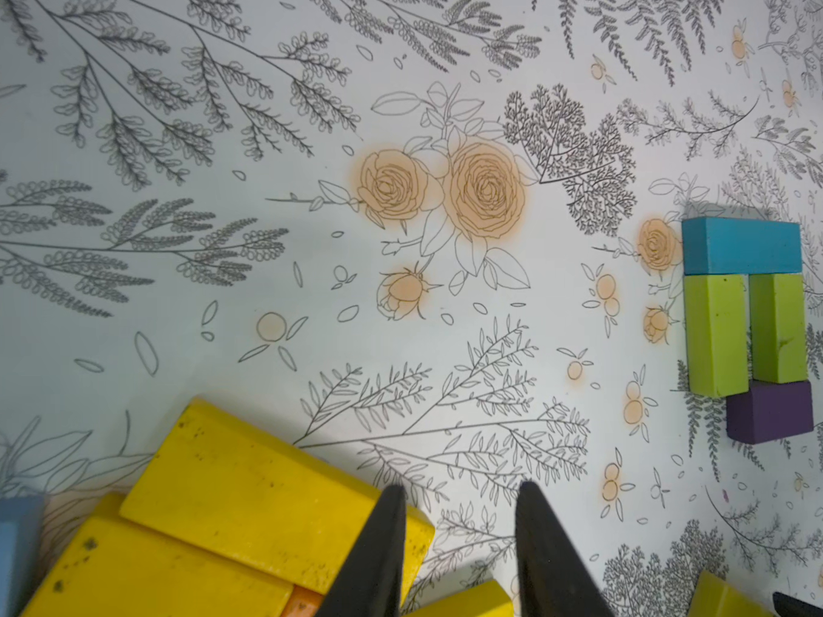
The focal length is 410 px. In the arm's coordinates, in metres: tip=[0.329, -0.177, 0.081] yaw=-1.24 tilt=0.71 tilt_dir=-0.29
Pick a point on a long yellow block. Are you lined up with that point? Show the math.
Long yellow block: at (232, 491)
Going straight down, the gripper lands at: (377, 432)
Offset right in the image ≈ -0.047 m
Offset up in the image ≈ -0.007 m
Image right, in the arm's axes = (cos(yaw), sin(yaw)) = (cos(-1.24), sin(-1.24)) = (0.325, -0.946)
Image up, in the arm's axes = (-sin(yaw), cos(yaw)) = (0.946, 0.325)
Move = offset right * image right + offset up * image up = -0.047 * (0.325, -0.946) + (-0.007) * (0.946, 0.325) = (-0.022, 0.042) m
Goal = tip + move = (0.329, -0.177) + (-0.022, 0.042) = (0.307, -0.135) m
Length of the move = sqrt((-0.022)^2 + 0.042^2) = 0.047 m
Lined up (within 0.02 m)? 0.047 >= 0.02, so no
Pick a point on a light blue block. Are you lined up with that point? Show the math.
Light blue block: at (729, 246)
Going straight down, the gripper lands at: (377, 432)
Offset right in the image ≈ 0.187 m
Offset up in the image ≈ 0.073 m
Image right, in the arm's axes = (cos(yaw), sin(yaw)) = (cos(-1.24), sin(-1.24)) = (0.325, -0.946)
Image up, in the arm's axes = (-sin(yaw), cos(yaw)) = (0.946, 0.325)
Move = offset right * image right + offset up * image up = 0.187 * (0.325, -0.946) + 0.073 * (0.946, 0.325) = (0.130, -0.153) m
Goal = tip + move = (0.329, -0.177) + (0.130, -0.153) = (0.459, -0.330) m
Length of the move = sqrt(0.130^2 + (-0.153)^2) = 0.201 m
Lined up (within 0.02 m)? 0.201 >= 0.02, so no
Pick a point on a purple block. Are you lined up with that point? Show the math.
Purple block: at (770, 413)
Going straight down, the gripper lands at: (377, 432)
Offset right in the image ≈ 0.219 m
Offset up in the image ≈ -0.013 m, after correcting for the viewing angle (in raw pixels, the point is above the landing spot)
Image right, in the arm's axes = (cos(yaw), sin(yaw)) = (cos(-1.24), sin(-1.24)) = (0.325, -0.946)
Image up, in the arm's axes = (-sin(yaw), cos(yaw)) = (0.946, 0.325)
Move = offset right * image right + offset up * image up = 0.219 * (0.325, -0.946) + (-0.013) * (0.946, 0.325) = (0.059, -0.211) m
Goal = tip + move = (0.329, -0.177) + (0.059, -0.211) = (0.388, -0.388) m
Length of the move = sqrt(0.059^2 + (-0.211)^2) = 0.219 m
Lined up (within 0.02 m)? 0.219 >= 0.02, so no
